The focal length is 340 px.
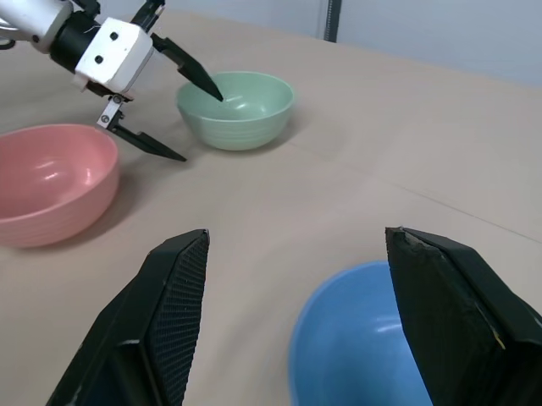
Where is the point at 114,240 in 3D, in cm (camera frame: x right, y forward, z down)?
(-12.5, 27.3, 3.1)

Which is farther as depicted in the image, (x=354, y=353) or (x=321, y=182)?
(x=321, y=182)

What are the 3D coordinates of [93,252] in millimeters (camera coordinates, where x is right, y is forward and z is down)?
(-138, 264, 40)

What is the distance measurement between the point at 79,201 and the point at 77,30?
13.8cm

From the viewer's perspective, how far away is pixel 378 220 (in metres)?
0.30

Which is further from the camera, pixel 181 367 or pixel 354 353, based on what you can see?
pixel 354 353

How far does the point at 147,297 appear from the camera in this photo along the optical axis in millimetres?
64

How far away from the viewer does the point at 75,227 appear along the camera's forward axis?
0.814ft

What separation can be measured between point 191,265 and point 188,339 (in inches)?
0.69

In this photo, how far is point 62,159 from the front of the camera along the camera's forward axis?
1.034 ft

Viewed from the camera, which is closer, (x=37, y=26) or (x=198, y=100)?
(x=37, y=26)

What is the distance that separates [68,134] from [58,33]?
8.7cm

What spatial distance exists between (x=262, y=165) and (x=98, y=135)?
159 millimetres

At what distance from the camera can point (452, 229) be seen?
29.7 centimetres

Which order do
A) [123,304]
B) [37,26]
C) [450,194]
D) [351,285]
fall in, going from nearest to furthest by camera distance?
[123,304], [351,285], [37,26], [450,194]

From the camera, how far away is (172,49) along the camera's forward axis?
0.30m

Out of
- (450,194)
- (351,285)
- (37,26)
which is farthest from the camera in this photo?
(450,194)

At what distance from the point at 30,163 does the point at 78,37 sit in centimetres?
12.4

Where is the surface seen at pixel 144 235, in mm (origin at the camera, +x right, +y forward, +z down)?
(-102, 278, 28)

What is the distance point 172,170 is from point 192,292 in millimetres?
276

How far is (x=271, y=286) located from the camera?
0.25 metres

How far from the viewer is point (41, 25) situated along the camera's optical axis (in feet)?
0.82

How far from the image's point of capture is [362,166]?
0.36m
